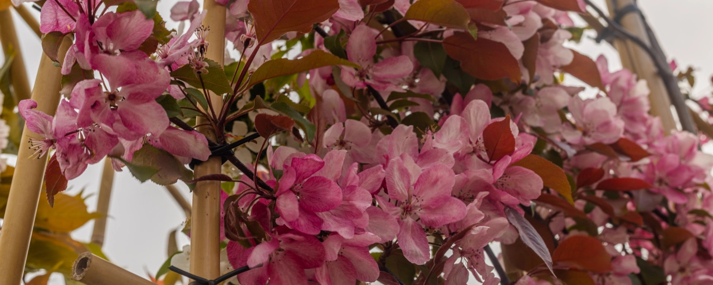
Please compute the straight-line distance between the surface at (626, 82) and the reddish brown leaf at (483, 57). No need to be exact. 0.23 m
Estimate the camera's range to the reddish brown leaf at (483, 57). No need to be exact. 0.42 m
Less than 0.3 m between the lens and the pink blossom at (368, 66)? no
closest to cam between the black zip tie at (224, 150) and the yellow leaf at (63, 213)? the black zip tie
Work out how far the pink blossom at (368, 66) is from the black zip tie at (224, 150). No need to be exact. 0.13 m
